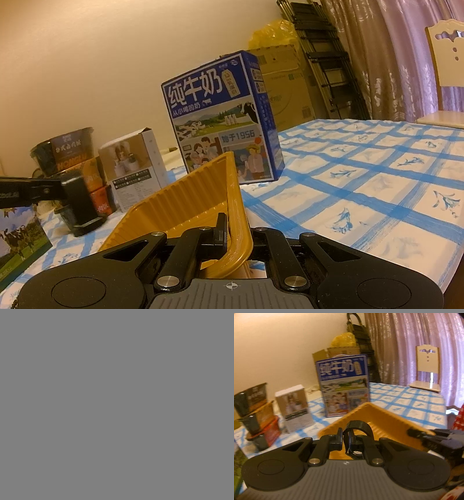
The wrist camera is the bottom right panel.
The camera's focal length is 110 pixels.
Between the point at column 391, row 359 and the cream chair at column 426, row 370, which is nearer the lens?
Between the cream chair at column 426, row 370 and the point at column 391, row 359, the lens is nearest to the cream chair at column 426, row 370.
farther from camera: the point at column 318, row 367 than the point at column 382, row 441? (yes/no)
Yes
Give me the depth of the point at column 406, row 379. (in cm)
The camera sees the point at column 406, row 379 at a depth of 149.4 cm.
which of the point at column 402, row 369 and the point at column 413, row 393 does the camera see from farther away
Between the point at column 402, row 369 and the point at column 413, row 393, the more distant from the lens is the point at column 402, row 369.
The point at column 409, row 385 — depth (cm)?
The point at column 409, row 385 lies at roughly 107.3 cm from the camera.
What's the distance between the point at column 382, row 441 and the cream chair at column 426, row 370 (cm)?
The distance separating the point at column 382, row 441 and the cream chair at column 426, row 370 is roughly 158.2 cm.
